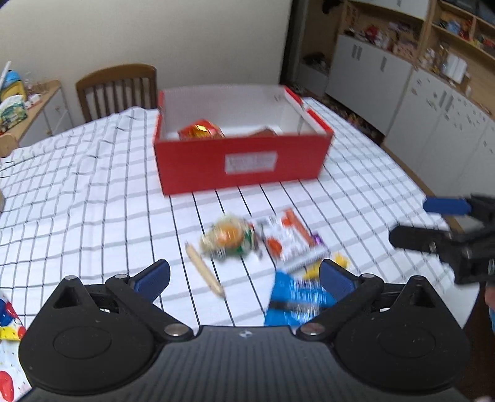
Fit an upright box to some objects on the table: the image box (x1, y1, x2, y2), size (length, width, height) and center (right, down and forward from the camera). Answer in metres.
1. white and red package: [256, 209, 328, 272]; [0.079, 0.072, 0.032]; [0.059, 0.055, 0.305] m
2. clear plastic food bag: [200, 216, 258, 260]; [0.072, 0.046, 0.033]; [-0.026, 0.052, 0.297] m

